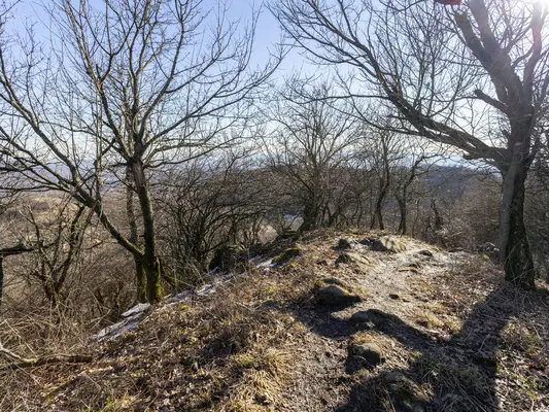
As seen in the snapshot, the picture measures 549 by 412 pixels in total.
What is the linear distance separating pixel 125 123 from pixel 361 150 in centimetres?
880

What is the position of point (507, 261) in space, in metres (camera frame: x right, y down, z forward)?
(3.55, 0.84, 4.66)

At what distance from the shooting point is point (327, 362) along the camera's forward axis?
8.87 ft

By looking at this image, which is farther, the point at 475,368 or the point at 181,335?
the point at 181,335

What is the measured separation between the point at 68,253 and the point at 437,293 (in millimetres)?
7207

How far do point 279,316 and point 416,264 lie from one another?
3503 millimetres

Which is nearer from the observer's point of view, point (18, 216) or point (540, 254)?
point (18, 216)

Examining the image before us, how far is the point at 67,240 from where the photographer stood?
5.16 m

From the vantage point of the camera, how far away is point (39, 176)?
466 centimetres

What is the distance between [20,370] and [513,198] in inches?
248

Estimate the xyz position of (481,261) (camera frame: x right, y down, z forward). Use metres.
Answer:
(4.02, 1.07, 5.93)

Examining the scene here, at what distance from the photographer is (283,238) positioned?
942 centimetres

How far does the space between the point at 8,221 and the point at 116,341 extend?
19.9 ft

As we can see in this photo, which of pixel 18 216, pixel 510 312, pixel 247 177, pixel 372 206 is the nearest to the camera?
pixel 510 312

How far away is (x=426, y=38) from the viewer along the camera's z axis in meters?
4.16

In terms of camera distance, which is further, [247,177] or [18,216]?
[247,177]

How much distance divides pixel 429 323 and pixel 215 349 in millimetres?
2321

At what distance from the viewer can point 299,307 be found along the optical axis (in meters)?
3.65

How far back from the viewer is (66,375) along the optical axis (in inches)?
110

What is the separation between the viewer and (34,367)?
273 cm

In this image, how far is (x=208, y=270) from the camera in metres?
7.54

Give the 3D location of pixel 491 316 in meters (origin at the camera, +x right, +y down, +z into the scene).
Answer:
(2.60, 1.33, 3.66)

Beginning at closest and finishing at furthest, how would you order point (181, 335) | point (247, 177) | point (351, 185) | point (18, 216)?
point (181, 335) → point (18, 216) → point (247, 177) → point (351, 185)
